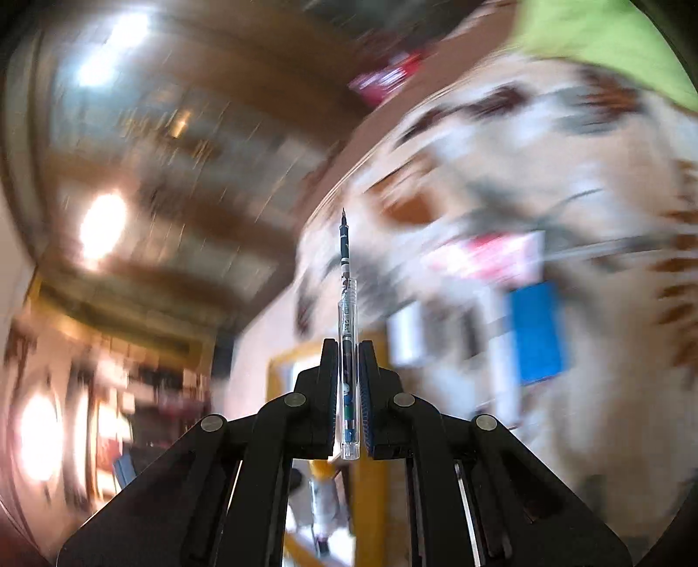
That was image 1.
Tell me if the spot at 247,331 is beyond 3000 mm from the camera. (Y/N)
N.
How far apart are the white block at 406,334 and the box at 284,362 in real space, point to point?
About 254 mm, straight-line.
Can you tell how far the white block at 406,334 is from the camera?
Around 213 mm.
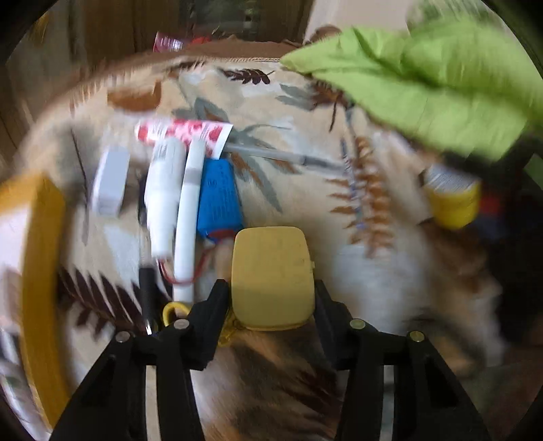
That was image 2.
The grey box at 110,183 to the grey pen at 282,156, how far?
Estimated: 146 mm.
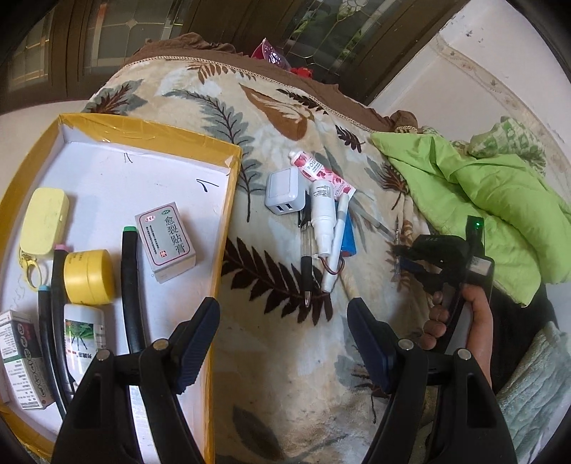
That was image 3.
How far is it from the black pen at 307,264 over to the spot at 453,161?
Just about 422 mm.
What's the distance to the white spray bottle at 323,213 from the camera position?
I'd say 240 mm.
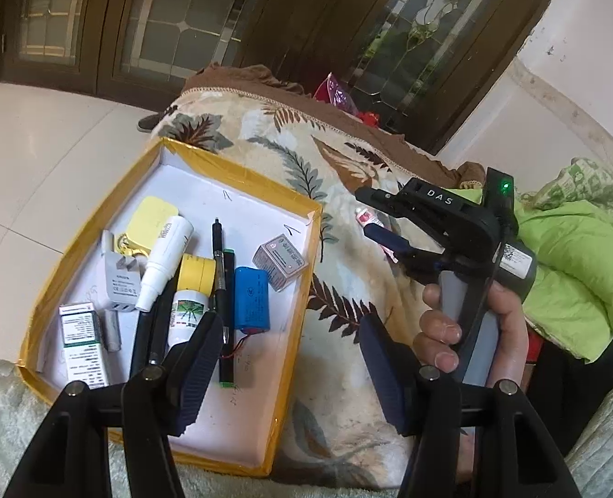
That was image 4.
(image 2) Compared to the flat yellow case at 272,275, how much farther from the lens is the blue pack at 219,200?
Just about 29 mm.
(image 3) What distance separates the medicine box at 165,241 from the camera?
134 mm or so.
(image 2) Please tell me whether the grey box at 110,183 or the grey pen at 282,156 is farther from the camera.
The grey pen sits farther back.
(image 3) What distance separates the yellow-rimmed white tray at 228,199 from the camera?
It's roughly 175 mm from the lens.
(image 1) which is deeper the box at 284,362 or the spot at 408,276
I'd go with the box at 284,362.
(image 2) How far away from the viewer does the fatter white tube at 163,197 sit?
About 119 mm.
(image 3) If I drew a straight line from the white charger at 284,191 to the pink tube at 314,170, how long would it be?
Straight line: 79 mm.
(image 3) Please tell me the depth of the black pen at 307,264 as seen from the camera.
Depth: 225 mm.
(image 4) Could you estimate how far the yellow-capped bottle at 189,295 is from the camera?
The depth is 229 mm.
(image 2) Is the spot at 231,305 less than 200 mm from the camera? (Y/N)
Y.
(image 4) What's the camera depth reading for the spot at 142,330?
Its depth is about 208 mm.
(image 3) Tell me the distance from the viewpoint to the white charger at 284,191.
It's roughly 220 mm from the lens.
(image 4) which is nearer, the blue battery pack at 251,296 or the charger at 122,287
the charger
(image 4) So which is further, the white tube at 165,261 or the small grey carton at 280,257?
That's the small grey carton.
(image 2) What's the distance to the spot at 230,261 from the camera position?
I'd say 129 mm.
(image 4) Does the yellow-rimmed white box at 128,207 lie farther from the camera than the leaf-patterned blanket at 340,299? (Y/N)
N.
